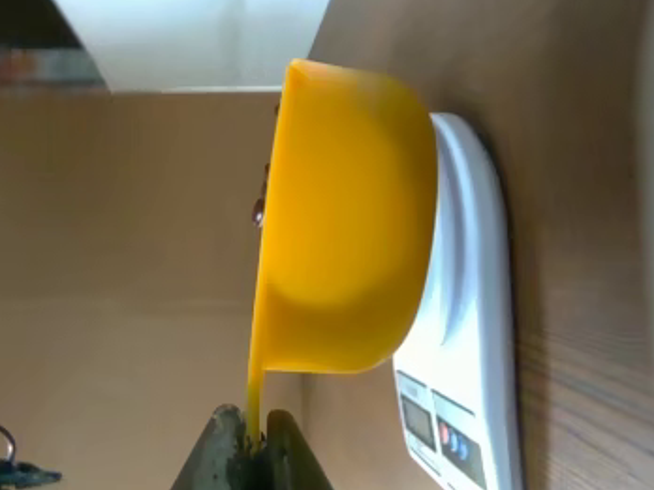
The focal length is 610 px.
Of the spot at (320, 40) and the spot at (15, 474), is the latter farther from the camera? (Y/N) N
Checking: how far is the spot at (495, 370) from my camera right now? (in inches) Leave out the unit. 11.8
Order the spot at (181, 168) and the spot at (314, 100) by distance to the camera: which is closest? spot at (314, 100)
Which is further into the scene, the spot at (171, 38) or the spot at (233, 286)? spot at (233, 286)
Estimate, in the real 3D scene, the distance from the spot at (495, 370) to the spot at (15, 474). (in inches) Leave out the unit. 15.4
